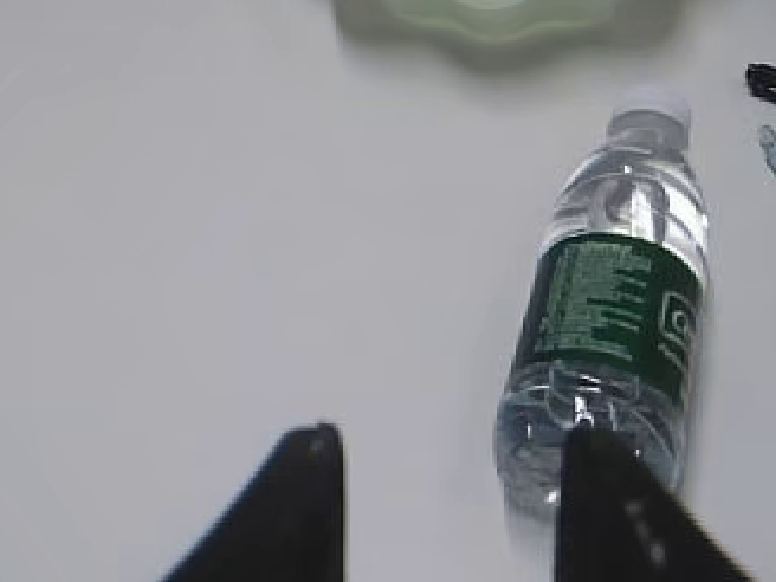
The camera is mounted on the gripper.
> Relative to my gripper, is the bottle on the left or the right?
Right
> Approach-axis distance from fingertips to the bottle, please.
24cm
